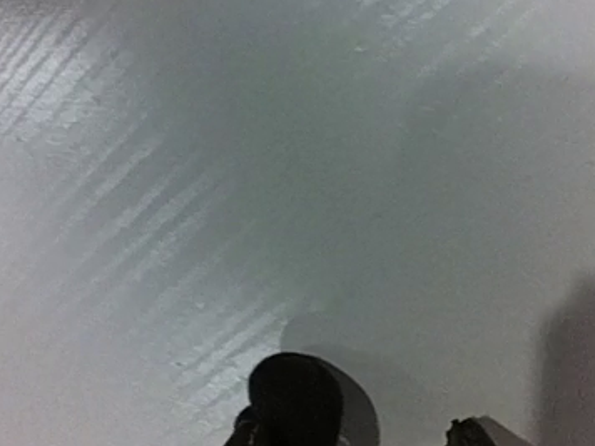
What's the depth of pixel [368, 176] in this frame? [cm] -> Approx. 9.6 centimetres.
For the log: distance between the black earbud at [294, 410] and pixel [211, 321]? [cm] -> Approx. 2.6 centimetres.
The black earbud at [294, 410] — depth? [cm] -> Approx. 9.6 centimetres.
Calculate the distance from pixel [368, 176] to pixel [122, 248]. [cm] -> Approx. 5.2 centimetres.
